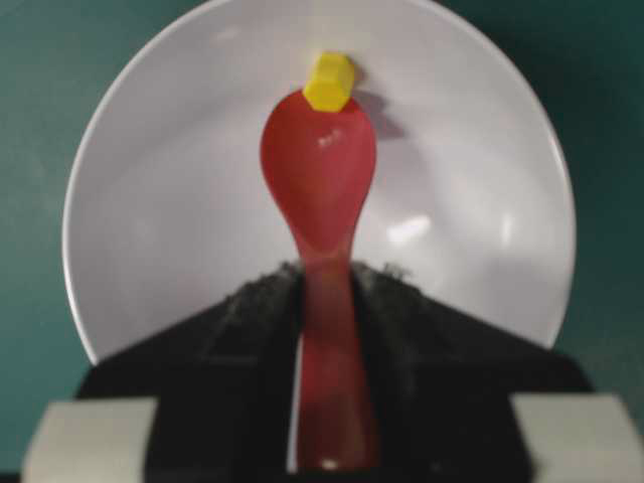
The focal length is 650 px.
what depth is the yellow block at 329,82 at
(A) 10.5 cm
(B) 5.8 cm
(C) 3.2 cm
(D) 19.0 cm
D
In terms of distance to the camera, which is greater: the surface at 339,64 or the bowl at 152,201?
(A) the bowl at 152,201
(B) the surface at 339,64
A
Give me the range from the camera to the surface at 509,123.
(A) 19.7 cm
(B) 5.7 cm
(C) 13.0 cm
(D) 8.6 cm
A
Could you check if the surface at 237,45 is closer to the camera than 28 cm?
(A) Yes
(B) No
A
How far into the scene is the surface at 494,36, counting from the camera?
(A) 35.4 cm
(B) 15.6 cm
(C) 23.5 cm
C
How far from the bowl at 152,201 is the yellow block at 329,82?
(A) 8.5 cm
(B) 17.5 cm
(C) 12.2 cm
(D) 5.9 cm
A
